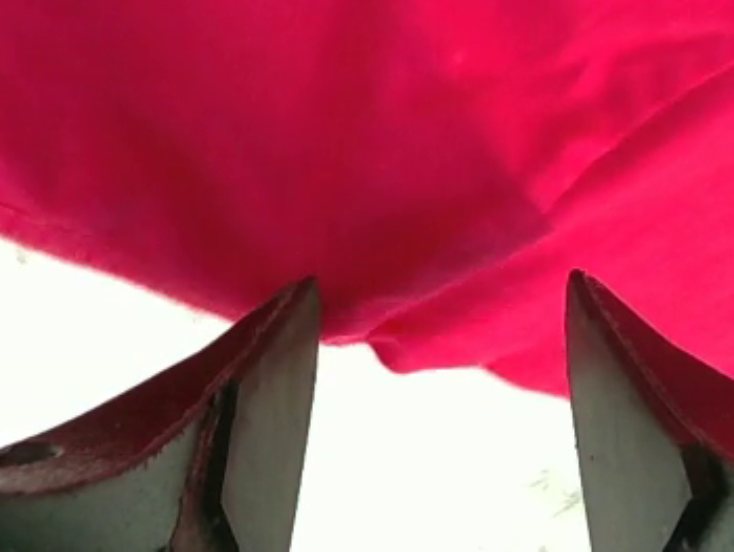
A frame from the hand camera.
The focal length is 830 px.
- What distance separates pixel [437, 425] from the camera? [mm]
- 207mm
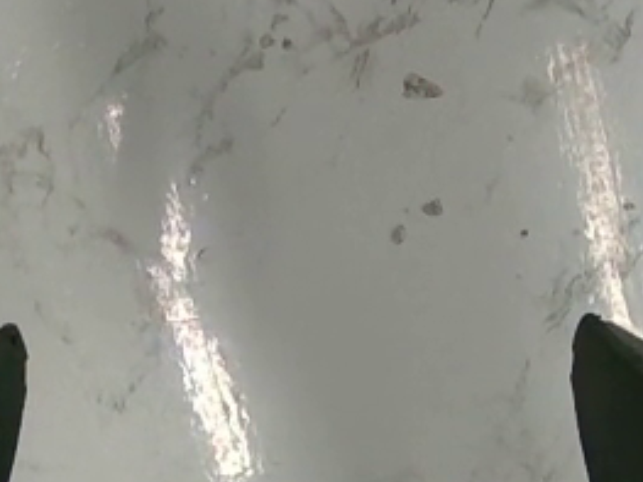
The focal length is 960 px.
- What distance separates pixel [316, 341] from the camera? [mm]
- 274mm
